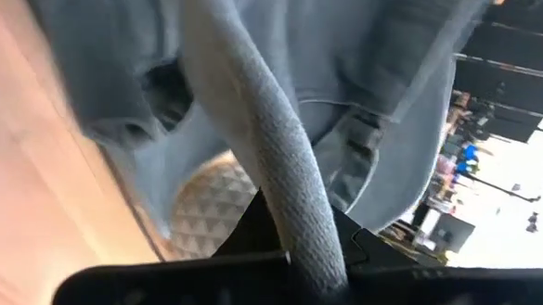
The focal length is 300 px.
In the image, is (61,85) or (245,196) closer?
(61,85)

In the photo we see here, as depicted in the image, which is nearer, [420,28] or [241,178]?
[420,28]

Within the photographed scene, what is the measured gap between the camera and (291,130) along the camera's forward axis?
0.07m

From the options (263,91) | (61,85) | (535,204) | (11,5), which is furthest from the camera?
(535,204)

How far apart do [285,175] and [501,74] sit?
12.602 ft

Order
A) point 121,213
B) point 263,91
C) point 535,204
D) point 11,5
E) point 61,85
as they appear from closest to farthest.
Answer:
1. point 263,91
2. point 11,5
3. point 61,85
4. point 121,213
5. point 535,204

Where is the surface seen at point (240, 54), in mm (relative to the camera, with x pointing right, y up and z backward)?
(-8, 25, -78)

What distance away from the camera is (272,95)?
0.243 ft

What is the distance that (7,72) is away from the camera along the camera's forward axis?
0.16m

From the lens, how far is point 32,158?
183 mm

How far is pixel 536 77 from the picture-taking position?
287.8cm

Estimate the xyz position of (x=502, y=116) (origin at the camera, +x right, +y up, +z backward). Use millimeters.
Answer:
(2474, 387, -3148)

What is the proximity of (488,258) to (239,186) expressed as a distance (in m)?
4.39

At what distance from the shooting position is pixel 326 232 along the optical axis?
0.217ft

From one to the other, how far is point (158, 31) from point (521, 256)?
4573 millimetres

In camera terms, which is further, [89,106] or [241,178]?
[241,178]

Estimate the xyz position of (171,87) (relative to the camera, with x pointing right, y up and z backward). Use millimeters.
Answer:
(-66, 43, -200)

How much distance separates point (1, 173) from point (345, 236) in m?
0.20

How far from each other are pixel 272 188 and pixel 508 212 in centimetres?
440.8

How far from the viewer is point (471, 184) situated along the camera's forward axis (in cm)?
357.2

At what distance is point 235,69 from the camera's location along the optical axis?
7.7 cm

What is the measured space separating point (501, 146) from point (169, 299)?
14.037 ft

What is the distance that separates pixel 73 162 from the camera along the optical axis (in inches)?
8.07
